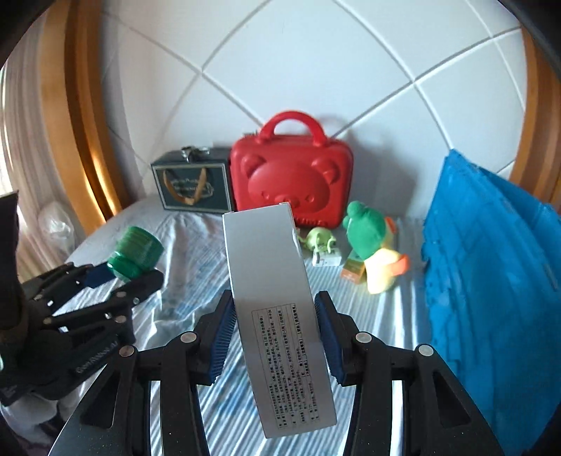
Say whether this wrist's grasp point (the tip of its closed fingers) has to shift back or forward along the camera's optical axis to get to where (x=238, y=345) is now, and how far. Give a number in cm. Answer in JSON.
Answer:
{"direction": "forward", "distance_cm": 20.8}

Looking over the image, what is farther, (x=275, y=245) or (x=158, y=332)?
(x=158, y=332)

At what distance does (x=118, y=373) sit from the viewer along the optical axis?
0.161 feet

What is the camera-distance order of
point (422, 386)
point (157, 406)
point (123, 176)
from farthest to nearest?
point (123, 176) > point (157, 406) > point (422, 386)

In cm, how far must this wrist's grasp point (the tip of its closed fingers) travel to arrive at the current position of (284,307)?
2.4

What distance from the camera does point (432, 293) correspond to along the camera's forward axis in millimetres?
291

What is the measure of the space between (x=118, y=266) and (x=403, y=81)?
0.66 metres

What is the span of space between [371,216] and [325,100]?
1.069ft

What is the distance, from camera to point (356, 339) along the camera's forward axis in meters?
0.07

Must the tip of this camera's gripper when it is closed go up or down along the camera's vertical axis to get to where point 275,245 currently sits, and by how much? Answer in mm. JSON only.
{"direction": "up", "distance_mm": 33}

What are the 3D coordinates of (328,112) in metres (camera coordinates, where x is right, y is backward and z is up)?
(0.134, -0.482, 0.327)

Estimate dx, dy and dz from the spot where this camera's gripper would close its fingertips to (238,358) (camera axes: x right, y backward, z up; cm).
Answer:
(-6.5, -18.9, -16.3)

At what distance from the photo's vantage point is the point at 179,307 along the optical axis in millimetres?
391

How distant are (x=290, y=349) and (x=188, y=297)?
1.216 feet

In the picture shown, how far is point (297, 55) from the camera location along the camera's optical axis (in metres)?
0.39

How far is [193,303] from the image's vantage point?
1.309 feet

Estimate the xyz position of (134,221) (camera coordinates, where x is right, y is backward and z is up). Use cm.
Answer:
(-48.6, -62.2, 6.1)

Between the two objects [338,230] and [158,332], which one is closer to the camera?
[158,332]

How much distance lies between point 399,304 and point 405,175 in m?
0.38

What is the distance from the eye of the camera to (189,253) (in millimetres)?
508

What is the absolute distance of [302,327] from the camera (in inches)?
4.04

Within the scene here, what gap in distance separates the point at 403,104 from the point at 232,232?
0.58 m

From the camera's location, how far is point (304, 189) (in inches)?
18.16

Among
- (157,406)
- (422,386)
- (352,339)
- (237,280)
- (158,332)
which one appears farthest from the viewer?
(158,332)

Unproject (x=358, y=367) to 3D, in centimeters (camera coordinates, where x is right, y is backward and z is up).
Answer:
(3.0, -6.5, -4.7)

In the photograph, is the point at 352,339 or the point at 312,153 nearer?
the point at 352,339

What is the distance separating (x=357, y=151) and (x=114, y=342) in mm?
622
